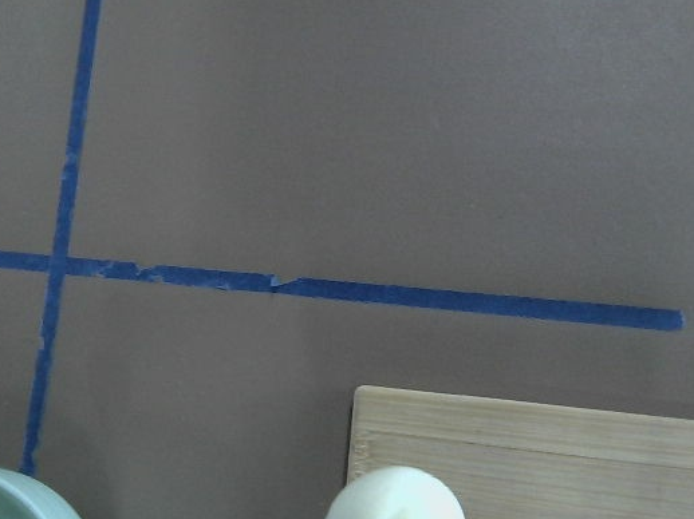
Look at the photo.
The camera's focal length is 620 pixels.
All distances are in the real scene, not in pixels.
Operator: Let me check the distance from point (513, 483) to point (83, 510).
Robot: 8.8 inches
Operator: Let me check the distance from point (141, 106) to point (543, 197).
Robot: 8.9 inches
Operator: Let me check the distance from point (103, 79) to point (290, 118).
Robot: 4.6 inches
Operator: I want to know how far point (290, 118) is from the camera.
Robot: 13.3 inches
